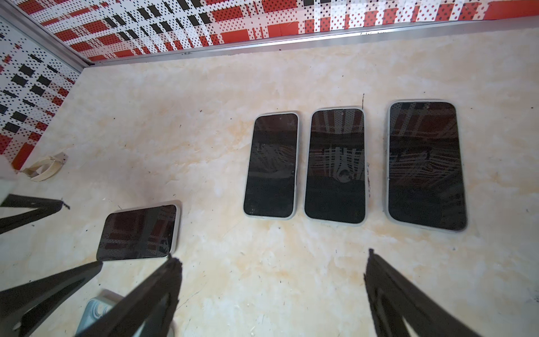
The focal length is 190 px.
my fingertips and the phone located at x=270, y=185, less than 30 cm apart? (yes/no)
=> yes
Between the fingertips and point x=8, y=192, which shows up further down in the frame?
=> the fingertips
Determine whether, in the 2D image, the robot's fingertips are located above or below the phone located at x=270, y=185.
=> below
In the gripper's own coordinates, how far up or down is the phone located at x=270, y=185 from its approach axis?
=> down by 5.3 cm
